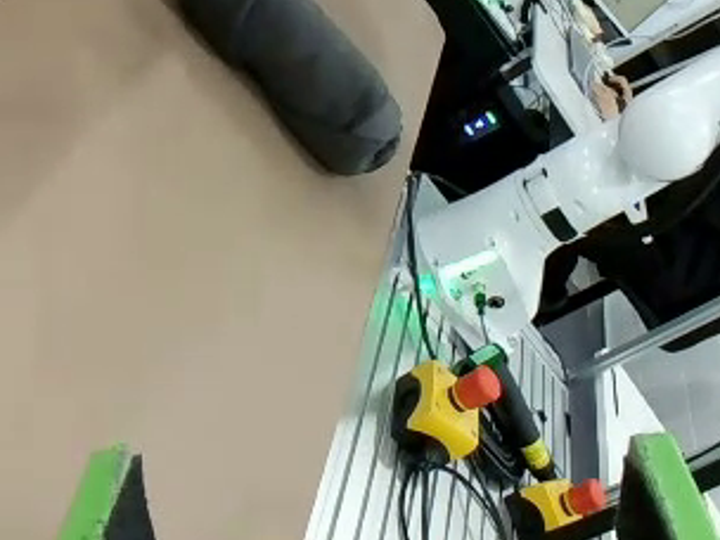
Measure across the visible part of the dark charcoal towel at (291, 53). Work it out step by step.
Actual span ≈ 6.9 cm
Opposite edges: (259, 84), (328, 20)
Span in the image = √((328 - 259)² + (84 - 20)²) = 94 px
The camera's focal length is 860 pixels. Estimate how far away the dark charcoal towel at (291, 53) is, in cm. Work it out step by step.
Depth = focal length · actual span / span in the image = 860 · 6.9 / 94 = 63.1 cm
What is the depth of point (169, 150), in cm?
51.4
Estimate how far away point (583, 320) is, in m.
2.83
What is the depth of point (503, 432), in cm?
97.6
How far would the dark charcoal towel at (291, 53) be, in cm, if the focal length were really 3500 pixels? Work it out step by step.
Depth = focal length · actual span / span in the image = 3500 · 6.9 / 94 = 256.9 cm
